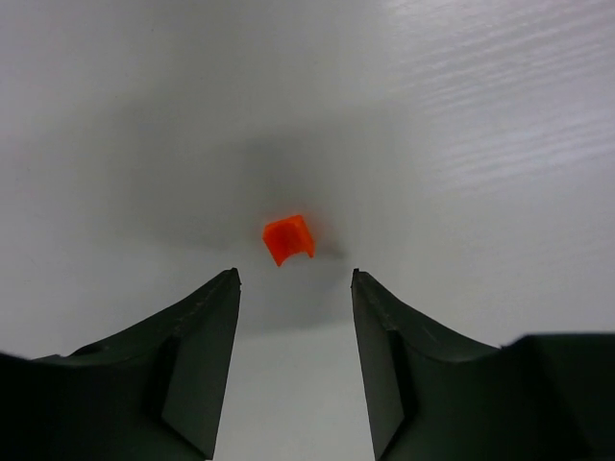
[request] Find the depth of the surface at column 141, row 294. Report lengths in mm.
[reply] 180 mm
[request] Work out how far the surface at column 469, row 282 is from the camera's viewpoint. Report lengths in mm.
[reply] 163 mm
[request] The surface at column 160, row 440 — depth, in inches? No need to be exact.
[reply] 3 in
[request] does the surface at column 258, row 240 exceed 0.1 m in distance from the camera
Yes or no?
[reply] Yes
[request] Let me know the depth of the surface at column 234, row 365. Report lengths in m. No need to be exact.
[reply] 0.20 m
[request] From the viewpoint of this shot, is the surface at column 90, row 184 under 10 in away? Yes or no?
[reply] Yes
